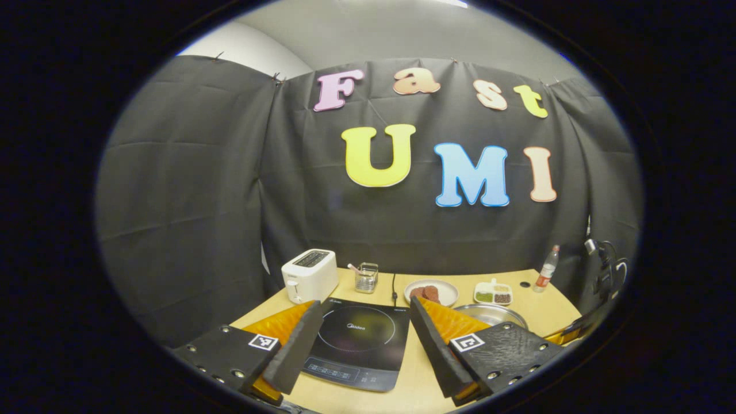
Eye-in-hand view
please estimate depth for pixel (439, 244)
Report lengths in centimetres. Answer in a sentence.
From the lens, pixel (439, 244) is about 78.9 centimetres away.
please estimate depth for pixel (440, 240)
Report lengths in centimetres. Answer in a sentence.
From the lens, pixel (440, 240) is about 78.7 centimetres away.
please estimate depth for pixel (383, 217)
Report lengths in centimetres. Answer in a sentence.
From the lens, pixel (383, 217) is about 83.1 centimetres away.
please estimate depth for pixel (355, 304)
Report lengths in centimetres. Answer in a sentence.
From the lens, pixel (355, 304) is about 50.9 centimetres away.
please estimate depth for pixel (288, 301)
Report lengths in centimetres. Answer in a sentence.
From the lens, pixel (288, 301) is about 56.4 centimetres away.
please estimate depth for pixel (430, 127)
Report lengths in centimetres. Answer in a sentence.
From the lens, pixel (430, 127) is about 73.9 centimetres away.
